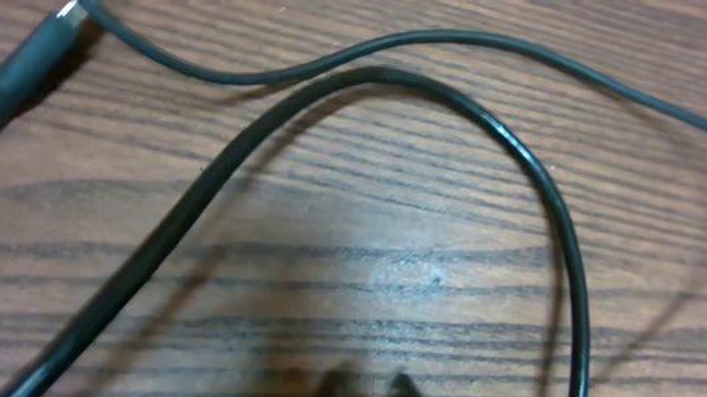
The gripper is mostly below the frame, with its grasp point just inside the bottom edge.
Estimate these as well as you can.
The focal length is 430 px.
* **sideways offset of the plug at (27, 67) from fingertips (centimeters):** left by 9.3
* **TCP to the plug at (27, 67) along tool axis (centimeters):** 5.4
